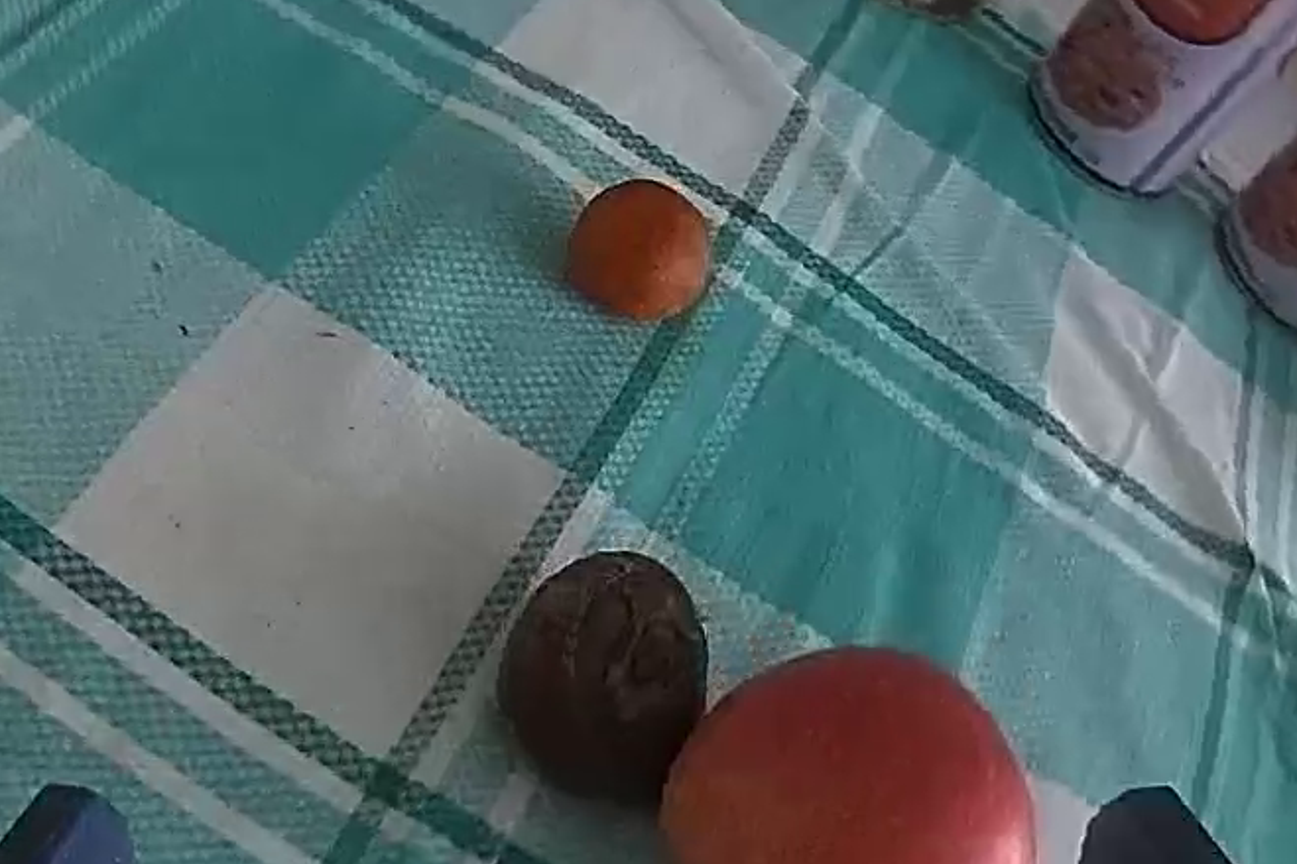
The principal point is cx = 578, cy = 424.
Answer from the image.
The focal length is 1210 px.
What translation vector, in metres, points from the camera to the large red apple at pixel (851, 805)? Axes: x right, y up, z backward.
(0.039, -0.054, -0.181)
